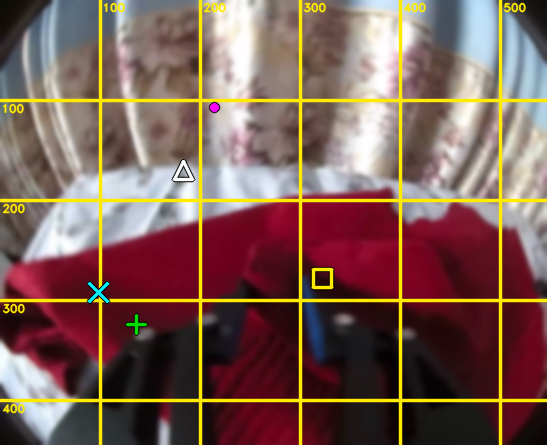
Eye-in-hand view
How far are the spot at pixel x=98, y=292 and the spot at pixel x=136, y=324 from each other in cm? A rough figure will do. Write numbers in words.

Four centimetres.

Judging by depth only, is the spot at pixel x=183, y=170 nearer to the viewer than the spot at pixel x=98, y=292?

No.

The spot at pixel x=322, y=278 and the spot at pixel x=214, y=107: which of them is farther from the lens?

The spot at pixel x=214, y=107.

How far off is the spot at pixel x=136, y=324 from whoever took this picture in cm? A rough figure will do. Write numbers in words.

Ten centimetres.

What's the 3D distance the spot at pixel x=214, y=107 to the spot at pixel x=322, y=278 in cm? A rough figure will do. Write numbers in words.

Thirty-nine centimetres.

